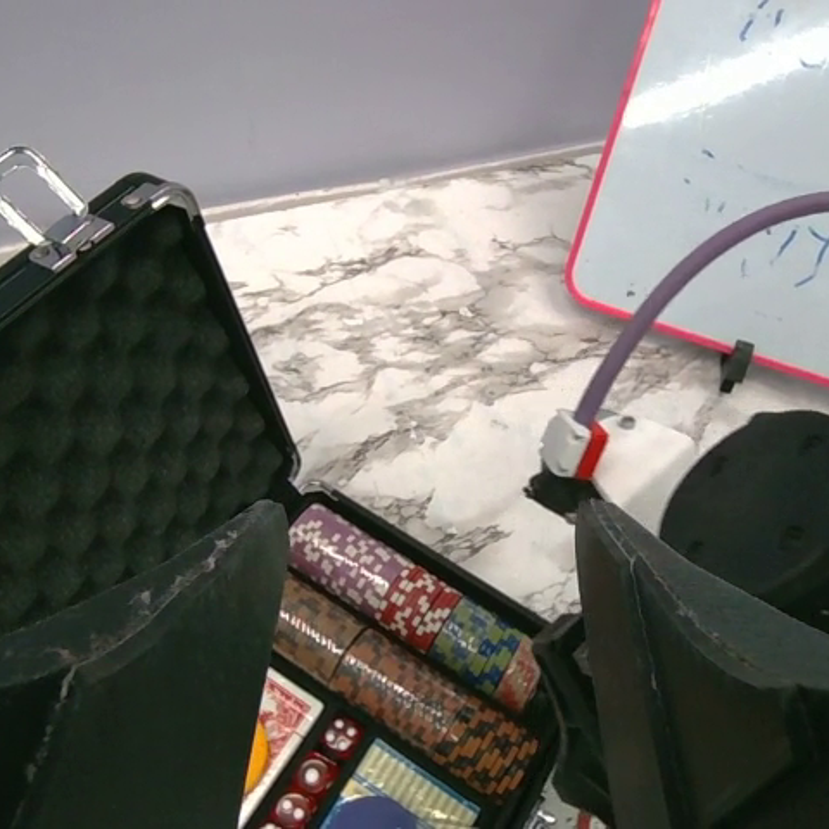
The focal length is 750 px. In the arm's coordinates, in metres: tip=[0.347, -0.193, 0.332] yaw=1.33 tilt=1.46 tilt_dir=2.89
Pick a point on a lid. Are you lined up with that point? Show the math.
Lid: at (54, 436)
Spot straight below the gripper: (384, 766)
Gap right in the picture: about -0.143 m
Gap up in the picture: about 0.097 m
Picture right, in the arm's axes = (cos(yaw), sin(yaw)) = (cos(1.33), sin(1.33)) = (0.238, 0.971)
Picture up, in the arm's axes = (-sin(yaw), cos(yaw)) = (-0.971, 0.238)
Move = gap right * picture right + gap up * picture up = -0.143 * (0.238, 0.971) + 0.097 * (-0.971, 0.238) = (-0.128, -0.116) m
Goal = tip + move = (0.347, -0.193) + (-0.128, -0.116) = (0.219, -0.309) m
Distance to move = sqrt((-0.128)^2 + (-0.116)^2) = 0.173 m
Lined up (within 0.02 m)? 0.173 >= 0.02, so no
